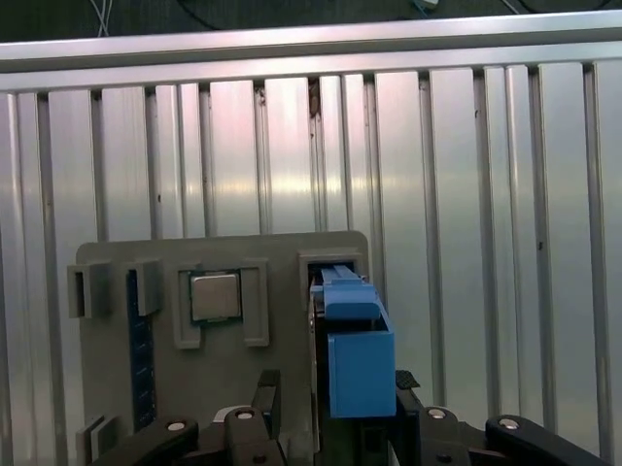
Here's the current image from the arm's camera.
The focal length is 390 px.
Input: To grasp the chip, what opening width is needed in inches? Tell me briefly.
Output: 1.3 in or so.
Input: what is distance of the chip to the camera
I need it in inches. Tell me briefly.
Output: Roughly 10.3 in.
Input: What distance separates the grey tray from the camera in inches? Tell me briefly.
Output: About 10.7 in.
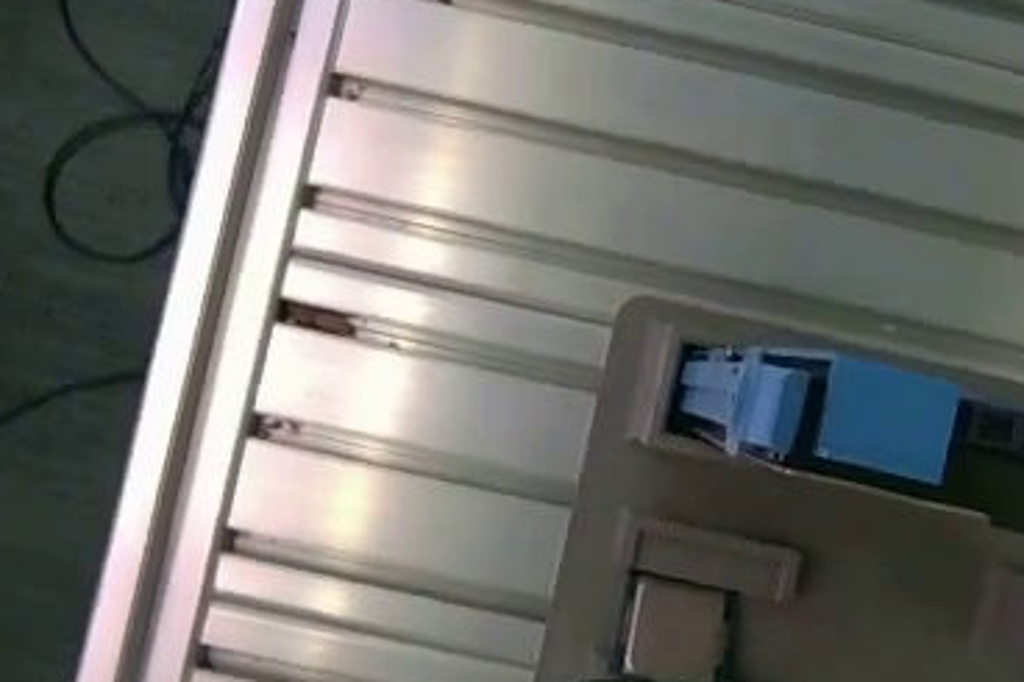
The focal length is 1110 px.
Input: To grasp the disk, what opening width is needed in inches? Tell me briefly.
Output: 1.0 in or so.
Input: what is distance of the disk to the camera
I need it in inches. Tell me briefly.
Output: Roughly 8.6 in.
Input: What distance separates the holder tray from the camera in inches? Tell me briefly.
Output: About 14.5 in.
